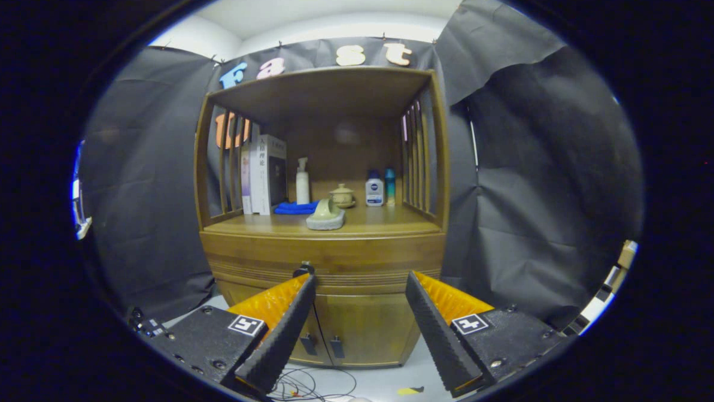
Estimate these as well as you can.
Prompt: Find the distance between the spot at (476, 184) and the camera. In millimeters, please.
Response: The depth is 871 mm.

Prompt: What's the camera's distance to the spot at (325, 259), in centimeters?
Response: Roughly 33.8 cm from the viewpoint.

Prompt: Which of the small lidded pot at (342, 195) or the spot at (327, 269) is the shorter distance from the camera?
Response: The spot at (327, 269) is closer to the camera.

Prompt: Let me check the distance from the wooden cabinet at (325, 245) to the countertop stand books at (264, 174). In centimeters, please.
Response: Just about 32.8 cm.

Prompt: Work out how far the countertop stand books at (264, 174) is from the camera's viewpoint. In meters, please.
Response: The depth is 0.510 m.

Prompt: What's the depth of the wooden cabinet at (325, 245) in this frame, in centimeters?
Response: 33.4 cm or so.

